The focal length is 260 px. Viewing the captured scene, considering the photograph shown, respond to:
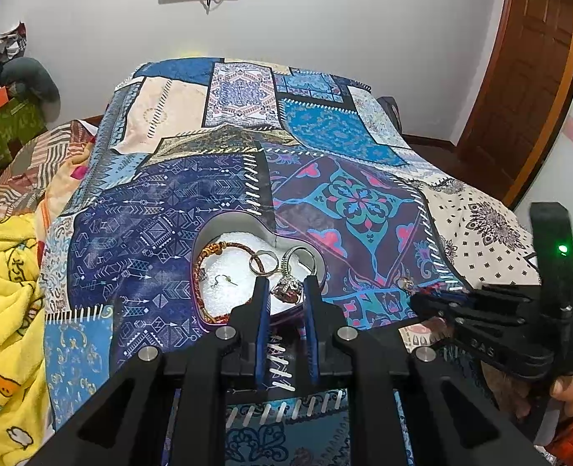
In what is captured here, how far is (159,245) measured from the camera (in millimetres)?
201

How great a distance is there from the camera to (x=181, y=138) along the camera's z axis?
0.410 metres

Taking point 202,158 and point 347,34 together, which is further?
point 347,34

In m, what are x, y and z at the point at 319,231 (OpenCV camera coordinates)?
(0.031, -0.001, 0.244)

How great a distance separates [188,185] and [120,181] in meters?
0.092

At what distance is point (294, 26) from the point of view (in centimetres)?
104.0

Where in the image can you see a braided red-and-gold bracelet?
[218,249]

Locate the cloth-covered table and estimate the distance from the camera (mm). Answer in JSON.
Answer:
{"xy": [474, 243], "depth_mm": 260}

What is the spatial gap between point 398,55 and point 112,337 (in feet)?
6.046

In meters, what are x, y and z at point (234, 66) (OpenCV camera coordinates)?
(-0.150, -0.476, 0.610)

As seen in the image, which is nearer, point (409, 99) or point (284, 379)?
point (284, 379)

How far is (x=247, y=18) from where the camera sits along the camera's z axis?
95.9 centimetres

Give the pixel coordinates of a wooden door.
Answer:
(524,77)

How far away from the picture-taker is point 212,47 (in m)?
1.044

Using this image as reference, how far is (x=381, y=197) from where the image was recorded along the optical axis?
0.283 m

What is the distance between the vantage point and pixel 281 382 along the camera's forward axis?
148 mm

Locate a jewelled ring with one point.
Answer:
[287,287]

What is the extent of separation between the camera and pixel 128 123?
1.292ft

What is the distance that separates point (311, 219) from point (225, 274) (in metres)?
0.105

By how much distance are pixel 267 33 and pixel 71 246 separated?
4.515ft

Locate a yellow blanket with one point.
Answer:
(1, 306)

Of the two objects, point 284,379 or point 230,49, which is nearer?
point 284,379

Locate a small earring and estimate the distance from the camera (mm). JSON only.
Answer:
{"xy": [223, 281], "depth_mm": 177}
